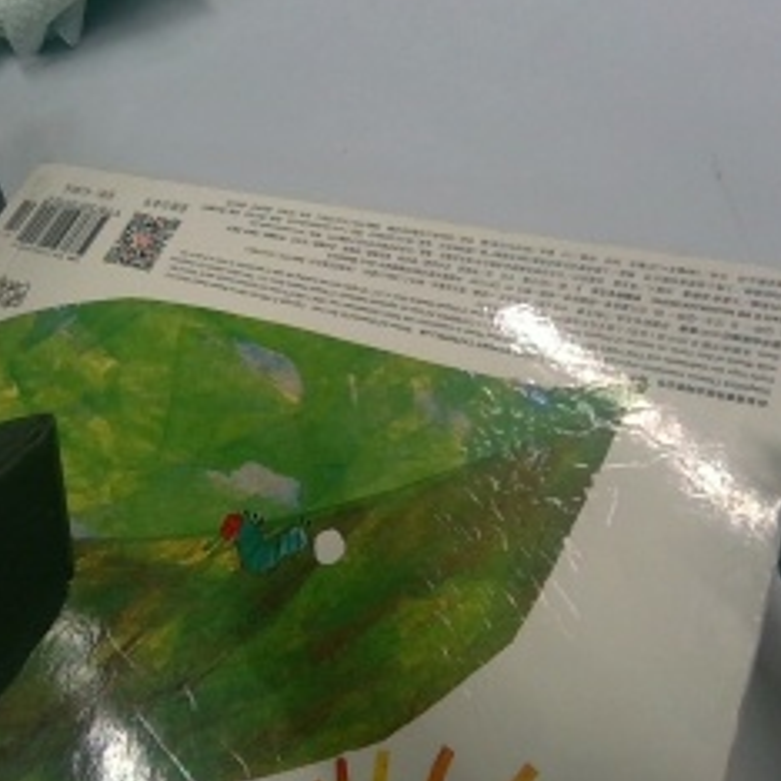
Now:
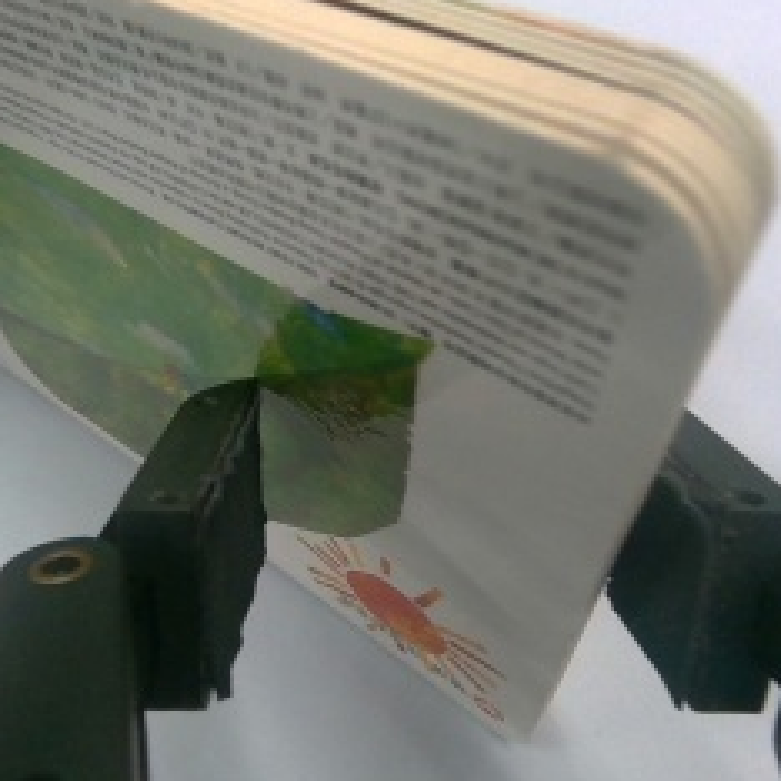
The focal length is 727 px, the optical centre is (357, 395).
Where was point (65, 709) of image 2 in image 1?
on the gripper
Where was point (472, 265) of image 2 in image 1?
moved
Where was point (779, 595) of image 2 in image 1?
on the gripper
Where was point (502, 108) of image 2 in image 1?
moved
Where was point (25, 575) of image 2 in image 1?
on the gripper
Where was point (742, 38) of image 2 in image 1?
out of view
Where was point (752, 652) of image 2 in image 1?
on the gripper
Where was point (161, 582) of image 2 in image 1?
on the gripper
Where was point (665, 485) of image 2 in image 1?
on the gripper
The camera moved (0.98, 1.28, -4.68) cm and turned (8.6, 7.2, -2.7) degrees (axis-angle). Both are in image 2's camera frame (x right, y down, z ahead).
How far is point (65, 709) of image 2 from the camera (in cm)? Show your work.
In image 1: it moves with the camera, so can't triangulate
Depth ≈ 5.3 cm
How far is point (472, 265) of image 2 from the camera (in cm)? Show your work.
In image 1: it moved, so can't triangulate
Depth ≈ 6.1 cm
